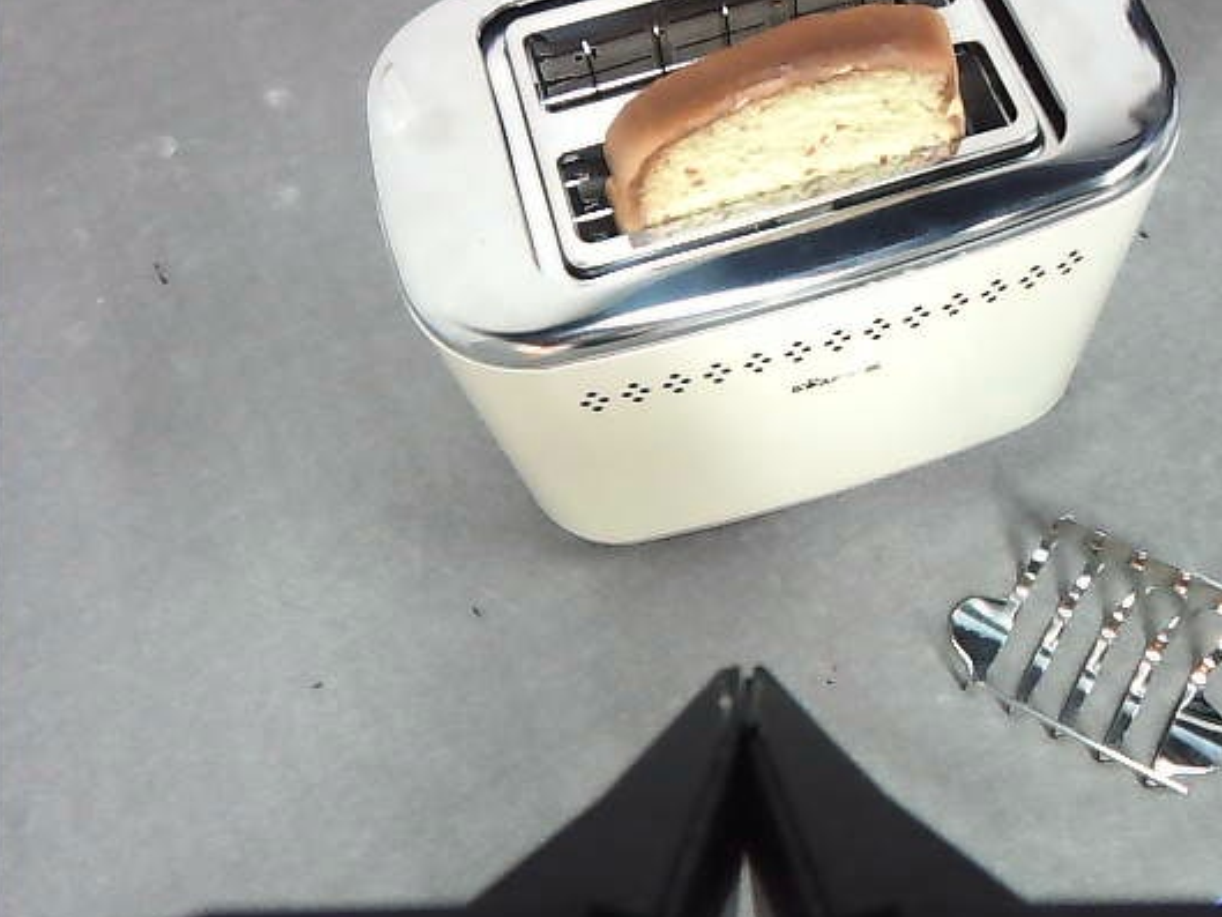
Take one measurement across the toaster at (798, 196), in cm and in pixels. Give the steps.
Physical size ≈ 23.9 cm
Edge pixels: (409, 310), (1174, 87)
Size in pixels = √((1174 − 409)² + (310 − 87)²) = 797 px
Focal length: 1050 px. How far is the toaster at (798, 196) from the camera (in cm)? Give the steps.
Distance = focal length × physical size / size in pixels = 1050 × 23.9 / 797 = 31.5 cm
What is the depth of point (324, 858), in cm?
42.8
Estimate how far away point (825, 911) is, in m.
0.077
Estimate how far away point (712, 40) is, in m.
0.368
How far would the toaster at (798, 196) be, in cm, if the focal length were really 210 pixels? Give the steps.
Distance = focal length × physical size / size in pixels = 210 × 23.9 / 797 = 6.3 cm
